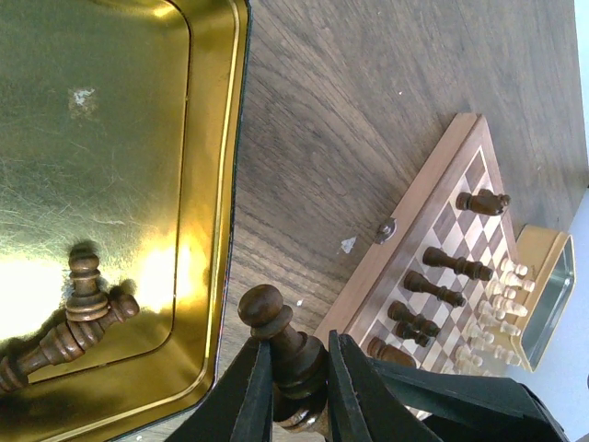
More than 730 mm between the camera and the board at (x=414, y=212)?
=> no
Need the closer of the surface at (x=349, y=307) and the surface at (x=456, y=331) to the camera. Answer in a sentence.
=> The surface at (x=349, y=307) is closer to the camera.
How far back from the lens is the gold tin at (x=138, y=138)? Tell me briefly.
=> Roughly 161 mm.
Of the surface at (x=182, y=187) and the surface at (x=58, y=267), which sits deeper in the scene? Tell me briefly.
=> The surface at (x=182, y=187), by depth.
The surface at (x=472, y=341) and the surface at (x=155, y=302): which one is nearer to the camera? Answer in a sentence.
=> It looks like the surface at (x=155, y=302) is nearer.
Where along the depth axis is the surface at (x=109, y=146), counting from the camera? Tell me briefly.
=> Somewhere near 154 mm.
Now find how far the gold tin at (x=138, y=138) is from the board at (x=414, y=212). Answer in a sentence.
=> It's about 219 mm.
